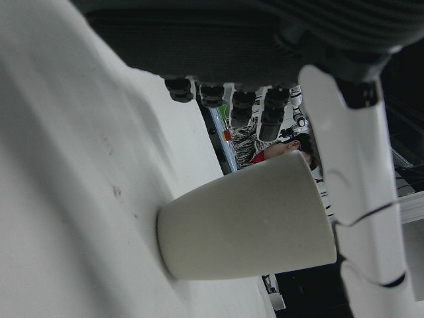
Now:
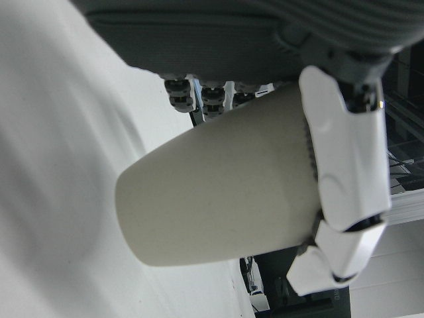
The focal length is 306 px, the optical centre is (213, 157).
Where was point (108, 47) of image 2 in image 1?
[166, 114]
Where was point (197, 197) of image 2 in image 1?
[288, 257]
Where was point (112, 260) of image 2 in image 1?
[198, 289]
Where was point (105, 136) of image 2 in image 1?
[178, 191]
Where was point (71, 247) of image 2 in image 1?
[181, 286]
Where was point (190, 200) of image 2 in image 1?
[283, 259]
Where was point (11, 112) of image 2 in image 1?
[144, 200]
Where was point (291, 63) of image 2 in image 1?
on the gripper
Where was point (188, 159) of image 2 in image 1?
[279, 232]
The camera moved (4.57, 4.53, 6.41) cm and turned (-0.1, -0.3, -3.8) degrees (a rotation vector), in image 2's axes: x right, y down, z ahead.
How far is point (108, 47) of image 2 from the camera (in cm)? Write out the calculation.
Match in image 1: (166, 114)
Lens distortion: small
Corrected for the turn = (166, 114) rotated by (0.1, 0.3, 3.8) degrees = (171, 111)
Disparity in y = 111 − 47 = 64 px
Pixels from centre = 111 − 157 = -46 px
Depth = (focal length × move down − pixels from centre × move ahead) / disparity = (306 × 4.53 − (-46) × 6.41) / 64 = (1386.18 − (-294.86)) / 64 = 1681.04 / 64 = 26.3 cm
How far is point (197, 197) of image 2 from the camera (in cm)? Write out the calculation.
Match in image 1: (288, 257)
Lens distortion: small
Corrected for the turn = (288, 257) rotated by (0.1, 0.3, 3.8) degrees = (283, 261)
Disparity in x = 283 − 197 = 86 px
Pixels from centre = 283 − 213 = 70 px
Depth = (focal length × move right − pixels from centre × move ahead) / disparity = (306 × 4.57 − 70 × 6.41) / 86 = (1398.42 − 448.7) / 86 = 949.72 / 86 = 11.0 cm
